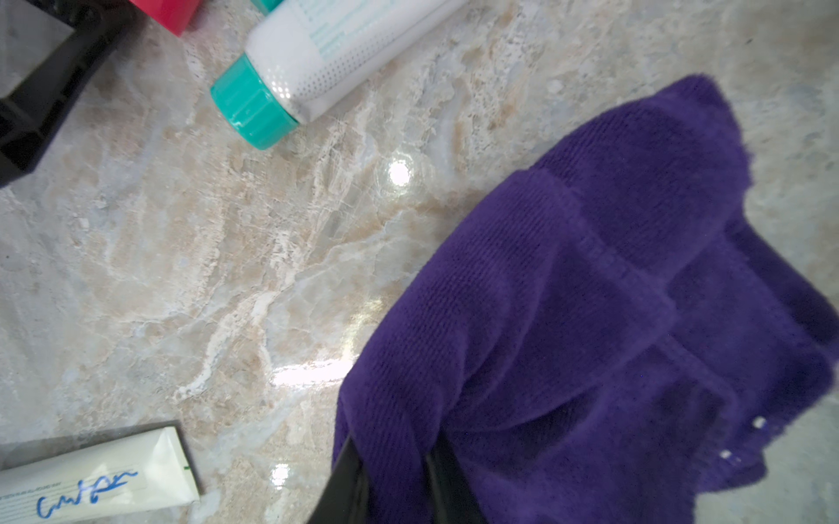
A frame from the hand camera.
left-right and up-down from the gripper's centerline to the white toothpaste tube at [126, 475]: Left: 177 mm and down: 108 mm
forward reach from the fingertips to the white toothpaste tube at [126, 475]: 46 mm
